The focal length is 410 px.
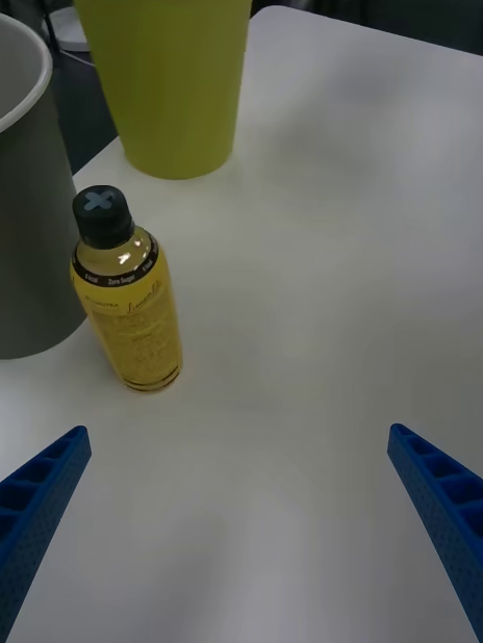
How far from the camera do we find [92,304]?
0.263 m

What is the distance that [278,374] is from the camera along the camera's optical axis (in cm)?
40.2

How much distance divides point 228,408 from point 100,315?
16.1 centimetres

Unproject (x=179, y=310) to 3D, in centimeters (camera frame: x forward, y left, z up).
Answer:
(43.8, 6.6, 1.2)

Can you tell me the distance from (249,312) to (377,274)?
164 mm

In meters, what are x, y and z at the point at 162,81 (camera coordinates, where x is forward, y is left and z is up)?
(0.435, 0.084, 0.257)

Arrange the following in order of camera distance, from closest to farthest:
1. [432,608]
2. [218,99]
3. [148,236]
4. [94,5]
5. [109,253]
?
[109,253] → [148,236] → [432,608] → [94,5] → [218,99]

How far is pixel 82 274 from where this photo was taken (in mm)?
250

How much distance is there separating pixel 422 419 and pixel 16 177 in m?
0.386

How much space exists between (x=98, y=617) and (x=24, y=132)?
332mm

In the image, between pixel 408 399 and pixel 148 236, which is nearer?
pixel 148 236

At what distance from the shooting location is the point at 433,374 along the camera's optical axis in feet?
1.353

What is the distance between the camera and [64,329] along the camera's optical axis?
0.405 m

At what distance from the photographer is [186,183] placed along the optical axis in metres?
0.553

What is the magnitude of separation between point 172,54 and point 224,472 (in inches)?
16.03

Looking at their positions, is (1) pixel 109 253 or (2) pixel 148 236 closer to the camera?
(1) pixel 109 253

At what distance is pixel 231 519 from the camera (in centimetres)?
32.9

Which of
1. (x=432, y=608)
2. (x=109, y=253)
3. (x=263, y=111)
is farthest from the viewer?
(x=263, y=111)

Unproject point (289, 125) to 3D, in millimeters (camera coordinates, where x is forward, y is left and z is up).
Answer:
(643, -76, 310)

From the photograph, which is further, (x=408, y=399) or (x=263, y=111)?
(x=263, y=111)

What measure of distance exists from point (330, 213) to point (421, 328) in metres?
0.191

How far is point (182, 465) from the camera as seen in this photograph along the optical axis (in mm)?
350

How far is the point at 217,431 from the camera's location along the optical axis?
0.368m
